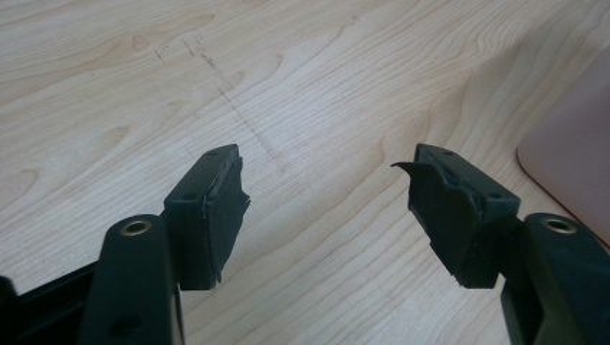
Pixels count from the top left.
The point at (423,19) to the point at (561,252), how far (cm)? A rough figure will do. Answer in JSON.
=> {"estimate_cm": 27}
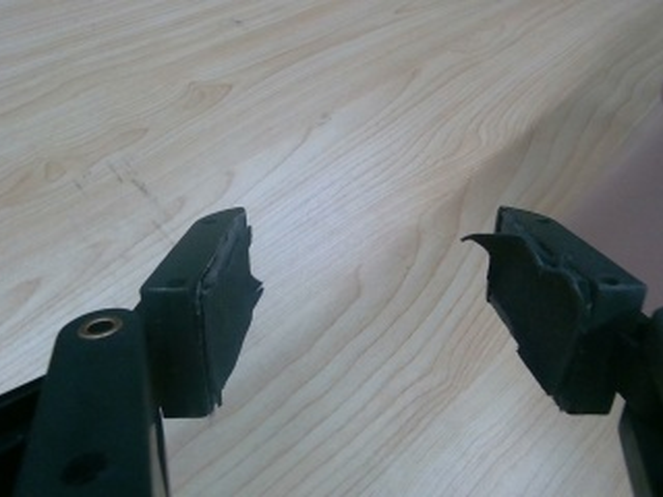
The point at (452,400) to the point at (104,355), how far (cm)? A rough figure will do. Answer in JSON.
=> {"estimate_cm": 19}
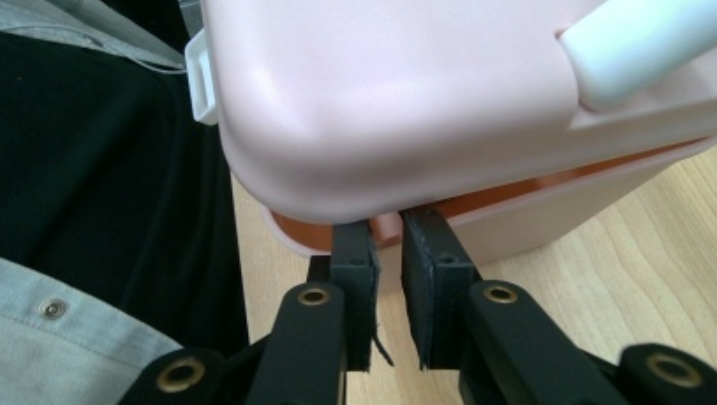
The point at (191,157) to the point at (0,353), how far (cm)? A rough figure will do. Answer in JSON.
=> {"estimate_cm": 16}
